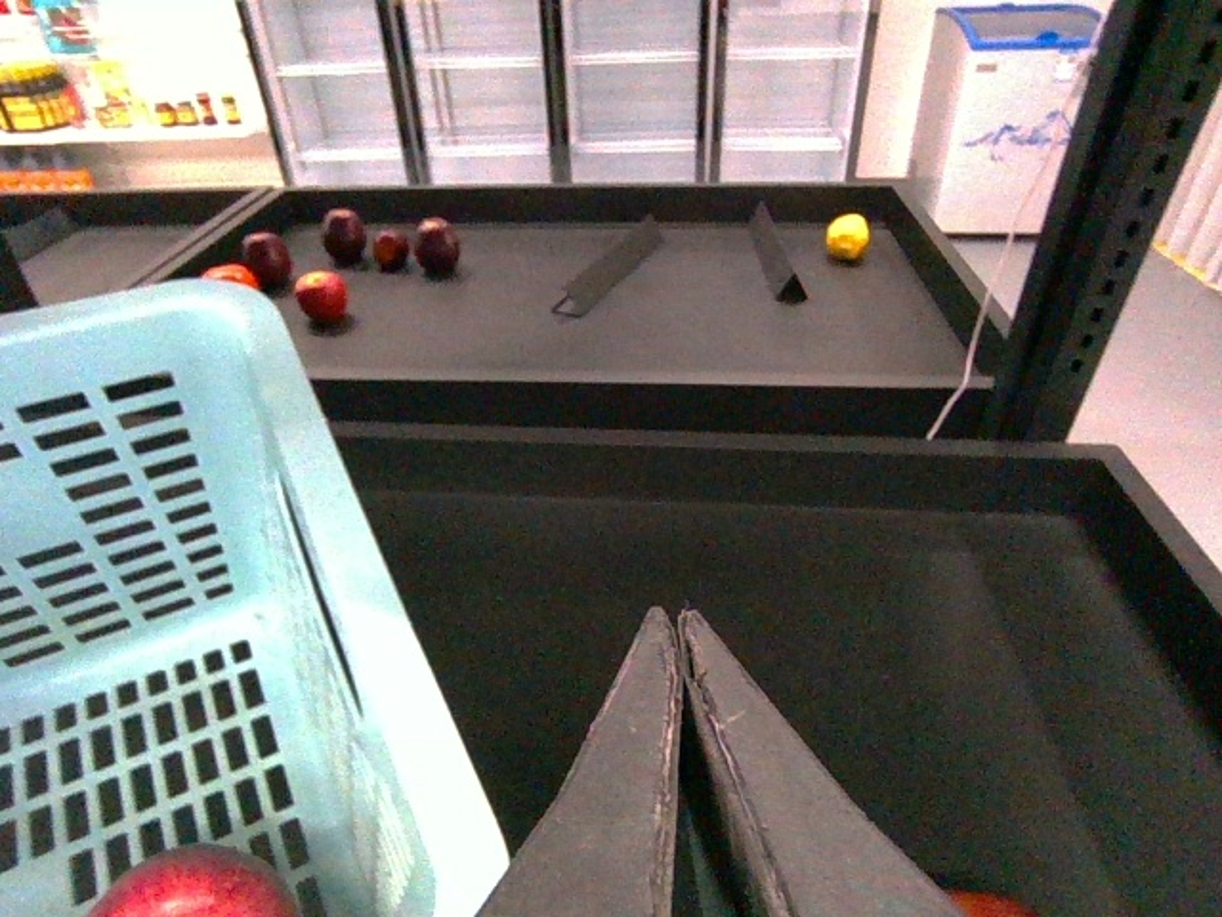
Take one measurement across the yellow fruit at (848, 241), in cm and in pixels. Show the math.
Physical size ≈ 8.8 cm
Opposite edges: (848, 213), (848, 264)
Apparent size = 264 − 213 = 51 px
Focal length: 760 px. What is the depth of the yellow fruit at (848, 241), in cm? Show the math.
Distance from the camera = focal length × physical size / apparent size = 760 × 8.8 / 51 = 131.1 cm
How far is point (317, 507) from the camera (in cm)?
24.2
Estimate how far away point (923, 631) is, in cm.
63.4
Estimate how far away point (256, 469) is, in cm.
34.5
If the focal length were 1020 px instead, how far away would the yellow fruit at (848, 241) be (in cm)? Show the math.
Distance from the camera = focal length × physical size / apparent size = 1020 × 8.8 / 51 = 176.0 cm
